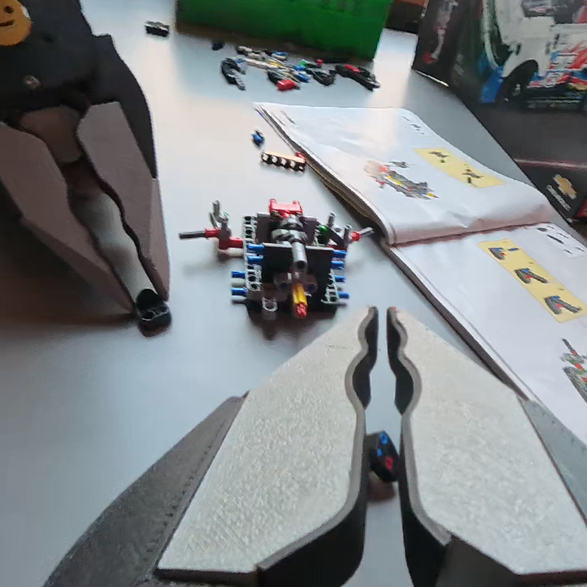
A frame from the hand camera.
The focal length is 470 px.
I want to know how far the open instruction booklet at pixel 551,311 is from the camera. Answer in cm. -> Somewhere near 31.2 cm.
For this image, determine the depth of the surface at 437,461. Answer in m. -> Close to 0.075 m.
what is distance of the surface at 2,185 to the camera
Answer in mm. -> Around 259 mm.
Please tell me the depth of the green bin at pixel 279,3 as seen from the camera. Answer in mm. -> Around 697 mm.
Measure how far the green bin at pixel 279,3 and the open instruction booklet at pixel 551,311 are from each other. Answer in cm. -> They're about 58.2 cm apart.
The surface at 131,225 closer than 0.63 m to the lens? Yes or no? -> Yes
